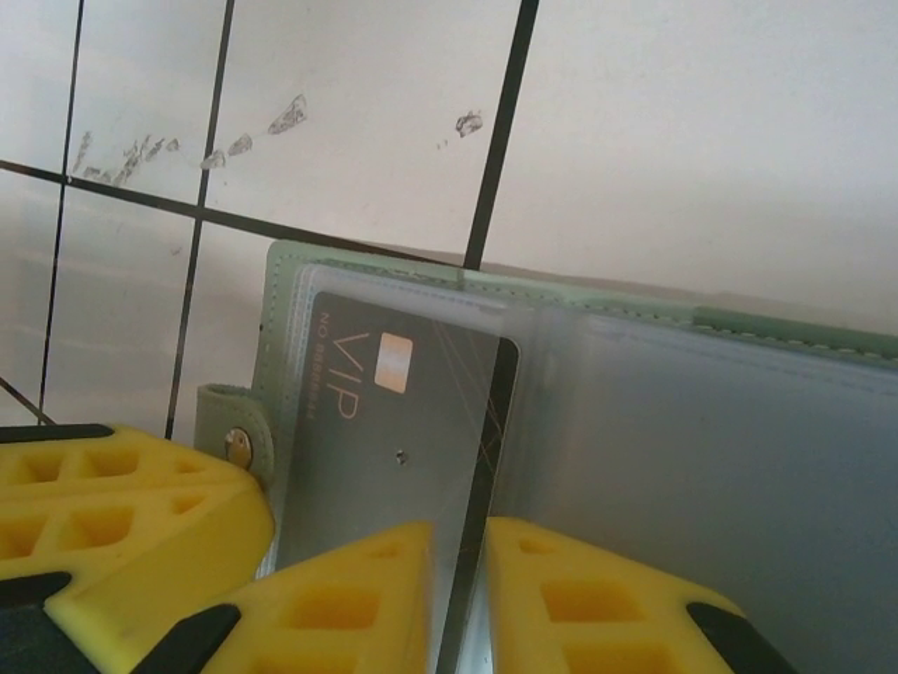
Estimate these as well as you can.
What is the current distance between the fingertips and the sleeved VIP card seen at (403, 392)? Roughly is fine. -> The fingertips are 0.03 metres from the sleeved VIP card.
